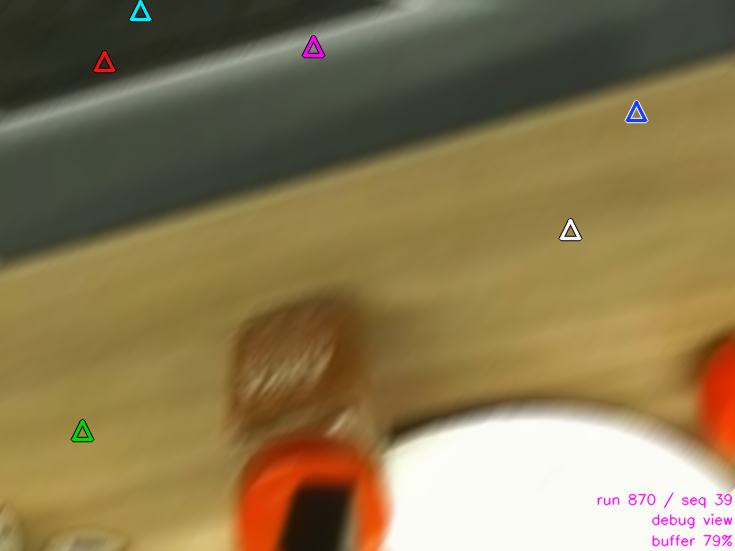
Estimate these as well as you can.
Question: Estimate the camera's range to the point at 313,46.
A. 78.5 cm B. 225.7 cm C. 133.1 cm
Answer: C

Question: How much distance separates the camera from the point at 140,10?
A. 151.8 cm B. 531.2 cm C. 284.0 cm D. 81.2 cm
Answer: A

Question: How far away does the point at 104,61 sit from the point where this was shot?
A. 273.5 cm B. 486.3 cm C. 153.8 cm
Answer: C

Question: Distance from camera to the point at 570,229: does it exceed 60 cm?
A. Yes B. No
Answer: B

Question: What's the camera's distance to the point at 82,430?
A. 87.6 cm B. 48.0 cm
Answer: B

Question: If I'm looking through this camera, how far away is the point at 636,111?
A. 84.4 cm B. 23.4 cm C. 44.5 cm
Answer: C

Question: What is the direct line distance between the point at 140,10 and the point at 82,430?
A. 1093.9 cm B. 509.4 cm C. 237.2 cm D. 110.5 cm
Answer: D

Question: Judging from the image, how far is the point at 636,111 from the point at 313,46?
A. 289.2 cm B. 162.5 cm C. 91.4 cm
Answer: C

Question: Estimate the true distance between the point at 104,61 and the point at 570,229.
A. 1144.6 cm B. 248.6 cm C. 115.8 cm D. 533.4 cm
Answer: C

